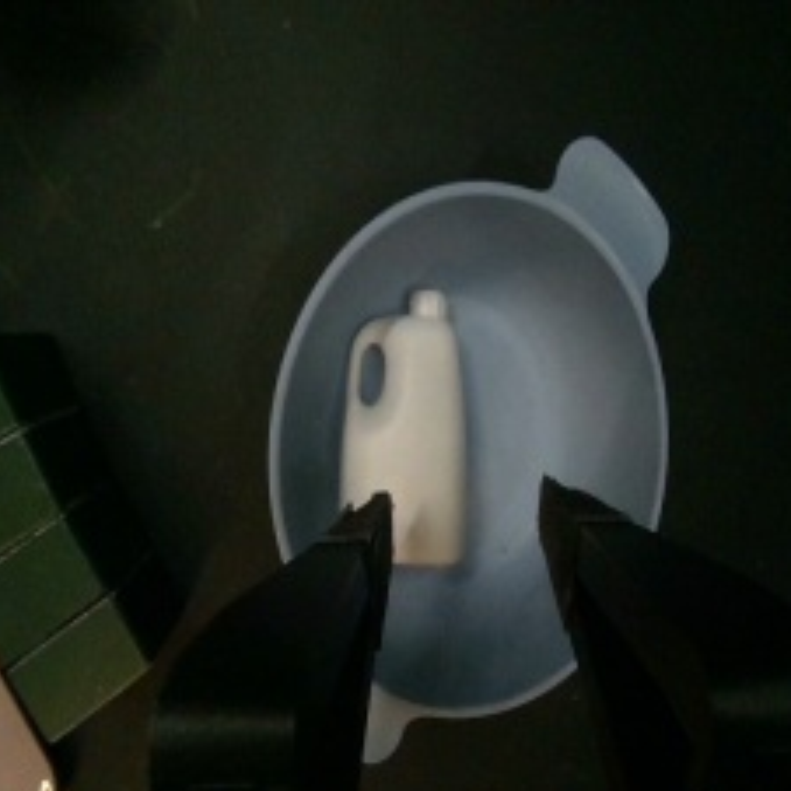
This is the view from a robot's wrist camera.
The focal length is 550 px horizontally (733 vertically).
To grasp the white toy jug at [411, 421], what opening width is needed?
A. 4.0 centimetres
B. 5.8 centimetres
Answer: A
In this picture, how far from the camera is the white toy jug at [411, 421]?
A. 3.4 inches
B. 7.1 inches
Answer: B
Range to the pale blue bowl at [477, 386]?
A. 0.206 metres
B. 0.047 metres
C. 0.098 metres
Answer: A
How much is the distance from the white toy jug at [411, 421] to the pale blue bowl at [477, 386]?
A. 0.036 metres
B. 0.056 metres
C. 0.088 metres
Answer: A
